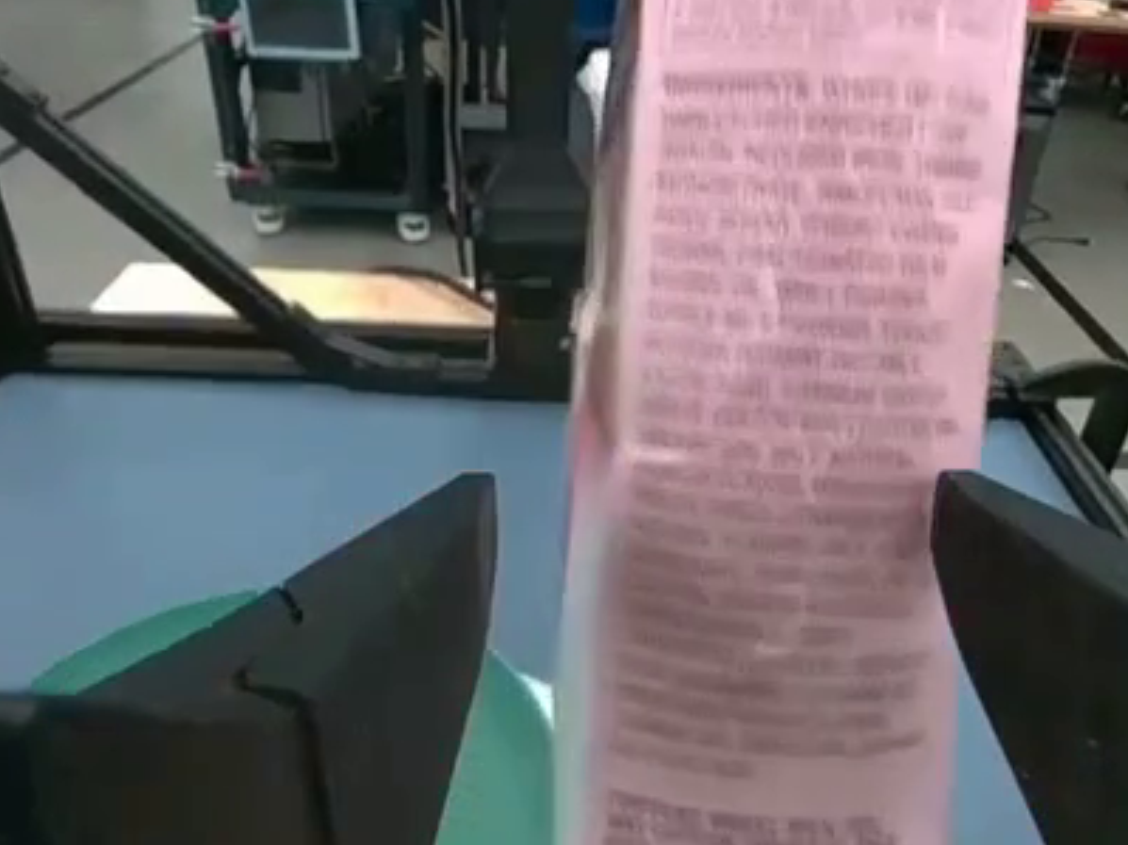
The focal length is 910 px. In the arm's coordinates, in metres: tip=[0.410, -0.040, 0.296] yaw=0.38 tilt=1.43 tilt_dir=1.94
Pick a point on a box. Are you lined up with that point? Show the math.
Box: at (790, 346)
Spot straight below the gripper: (693, 604)
Gap right in the picture ≈ 0.010 m
Gap up in the picture ≈ 0.014 m
Picture right, in the arm's axes = (cos(yaw), sin(yaw)) = (cos(0.38), sin(0.38)) = (0.929, 0.371)
Picture up, in the arm's axes = (-sin(yaw), cos(yaw)) = (-0.371, 0.929)
Move = gap right * picture right + gap up * picture up = 0.010 * (0.929, 0.371) + 0.014 * (-0.371, 0.929) = (0.004, 0.017) m
New position = tip + move = (0.410, -0.040) + (0.004, 0.017) = (0.414, -0.023) m
Distance to move = sqrt(0.004^2 + 0.017^2) = 0.017 m
Lined up (within 0.02 m)? 0.017 < 0.02, so yes
